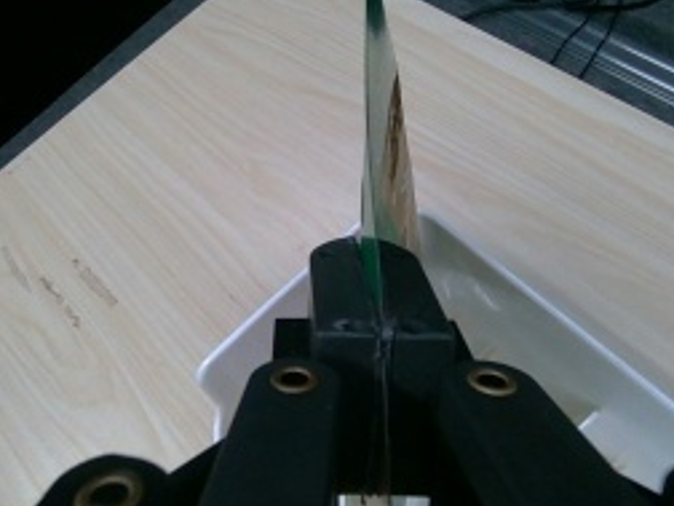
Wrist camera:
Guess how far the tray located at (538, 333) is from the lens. The depth is 24.9 cm.
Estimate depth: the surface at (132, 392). The depth is 33.8 cm.
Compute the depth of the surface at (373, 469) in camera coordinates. Roughly 8.2 cm.
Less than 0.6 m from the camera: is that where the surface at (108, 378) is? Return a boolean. true
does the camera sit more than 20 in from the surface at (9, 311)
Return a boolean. false
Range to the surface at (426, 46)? The camera is 42.1 cm from the surface at (426, 46).
